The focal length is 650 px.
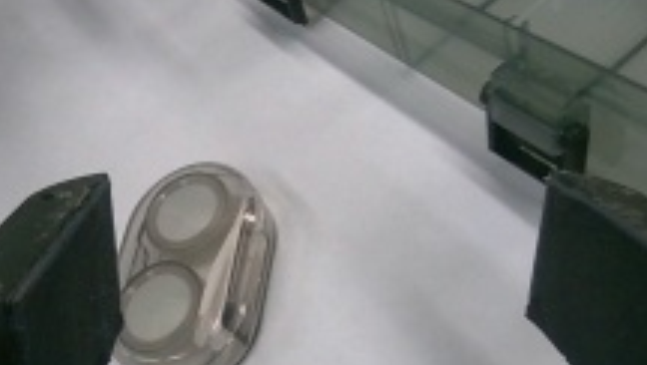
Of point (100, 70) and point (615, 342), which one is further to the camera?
point (100, 70)

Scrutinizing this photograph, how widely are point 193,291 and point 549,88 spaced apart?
9.7 cm

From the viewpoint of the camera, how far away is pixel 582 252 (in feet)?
0.295

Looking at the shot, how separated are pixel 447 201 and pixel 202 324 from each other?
0.072m

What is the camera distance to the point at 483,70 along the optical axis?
16.5 cm

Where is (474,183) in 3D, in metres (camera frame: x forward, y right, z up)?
(0.177, 0.040, -0.001)

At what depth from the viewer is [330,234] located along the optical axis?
0.595 ft

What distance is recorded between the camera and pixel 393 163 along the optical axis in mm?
190

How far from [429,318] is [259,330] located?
0.045 m

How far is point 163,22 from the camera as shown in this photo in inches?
10.66

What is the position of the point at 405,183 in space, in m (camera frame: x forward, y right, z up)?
(0.184, 0.023, -0.001)

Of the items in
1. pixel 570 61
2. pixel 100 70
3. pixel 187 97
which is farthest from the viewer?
pixel 100 70

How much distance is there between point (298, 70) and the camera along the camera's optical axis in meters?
0.226

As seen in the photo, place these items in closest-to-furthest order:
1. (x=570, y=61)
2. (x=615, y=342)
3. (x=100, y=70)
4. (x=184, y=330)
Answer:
(x=615, y=342)
(x=570, y=61)
(x=184, y=330)
(x=100, y=70)

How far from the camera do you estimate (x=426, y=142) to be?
190 mm

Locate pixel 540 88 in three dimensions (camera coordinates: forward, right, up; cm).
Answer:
(14.4, 4.6, 2.0)

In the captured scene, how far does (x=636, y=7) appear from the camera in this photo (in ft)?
0.572

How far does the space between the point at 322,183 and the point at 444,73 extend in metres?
0.047

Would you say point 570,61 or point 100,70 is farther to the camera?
point 100,70

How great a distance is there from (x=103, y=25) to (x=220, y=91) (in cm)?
8.7

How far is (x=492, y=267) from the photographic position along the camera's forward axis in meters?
0.161

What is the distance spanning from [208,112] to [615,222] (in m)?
0.167

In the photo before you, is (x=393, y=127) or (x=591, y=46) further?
(x=393, y=127)
